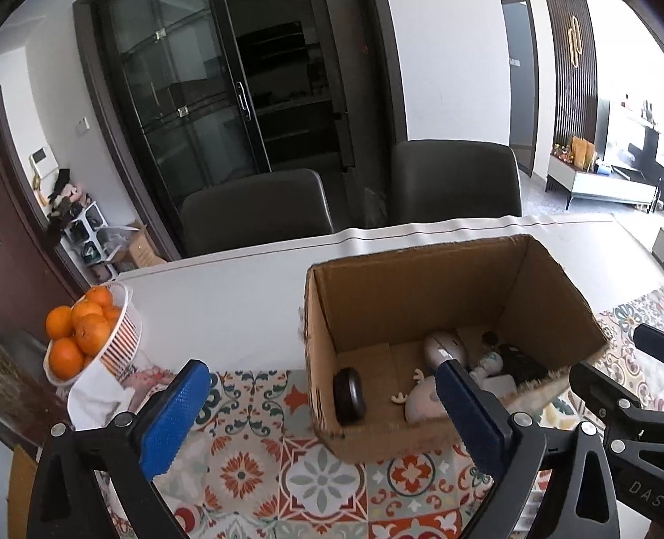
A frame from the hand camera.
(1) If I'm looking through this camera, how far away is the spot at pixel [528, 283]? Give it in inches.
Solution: 9.6 inches
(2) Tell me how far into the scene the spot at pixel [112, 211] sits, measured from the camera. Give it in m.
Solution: 1.319 metres
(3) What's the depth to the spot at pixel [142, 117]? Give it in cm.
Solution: 108.7 centimetres
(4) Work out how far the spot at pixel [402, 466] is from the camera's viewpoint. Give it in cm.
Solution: 22.2 centimetres
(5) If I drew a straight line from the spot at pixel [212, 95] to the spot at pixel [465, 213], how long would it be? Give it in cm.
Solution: 127.4 centimetres
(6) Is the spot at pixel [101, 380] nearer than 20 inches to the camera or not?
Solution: yep
